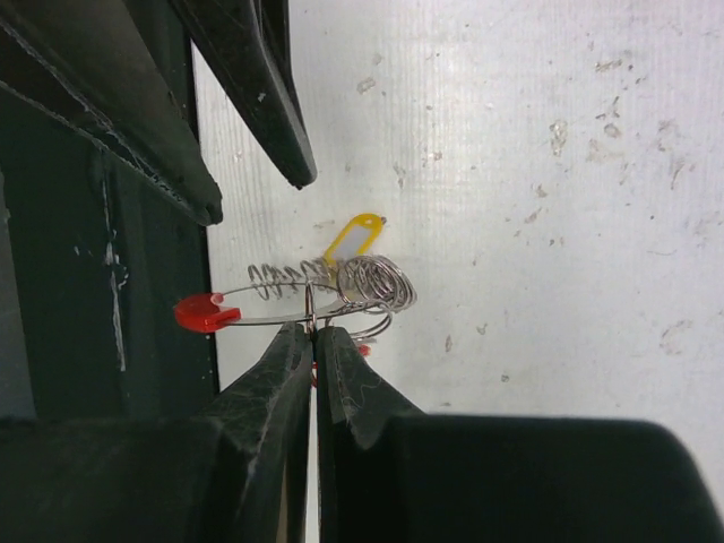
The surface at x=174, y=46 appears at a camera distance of 0.301 m.
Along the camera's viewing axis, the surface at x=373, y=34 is 0.302 m out.
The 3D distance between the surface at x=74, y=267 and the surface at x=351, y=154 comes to 0.203 m.
